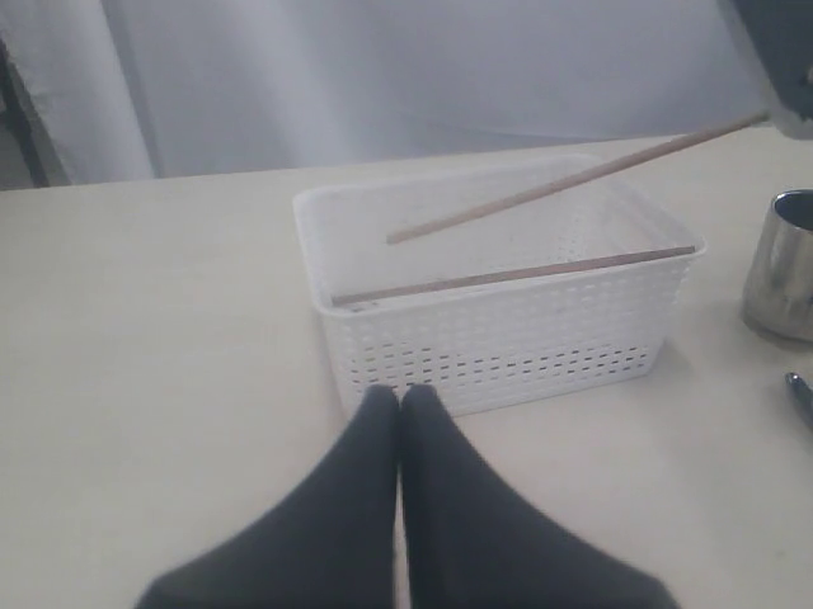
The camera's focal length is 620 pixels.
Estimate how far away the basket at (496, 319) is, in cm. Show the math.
Real size ≈ 20.2 cm
Opposite edges: (318, 312), (694, 258)
Apparent size = √((694 − 318)² + (312 − 258)²) = 380 px
Depth = focal length × real size ÷ apparent size = 620 × 20.2 ÷ 380 = 33.0 cm
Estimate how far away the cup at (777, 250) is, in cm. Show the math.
Real size ≈ 9.1 cm
Opposite edges: (777, 196), (777, 335)
Apparent size = 335 − 196 = 139 px
Depth = focal length × real size ÷ apparent size = 620 × 9.1 ÷ 139 = 40.6 cm
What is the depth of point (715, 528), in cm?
30.5
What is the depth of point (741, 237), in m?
0.525
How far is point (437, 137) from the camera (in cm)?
86.2
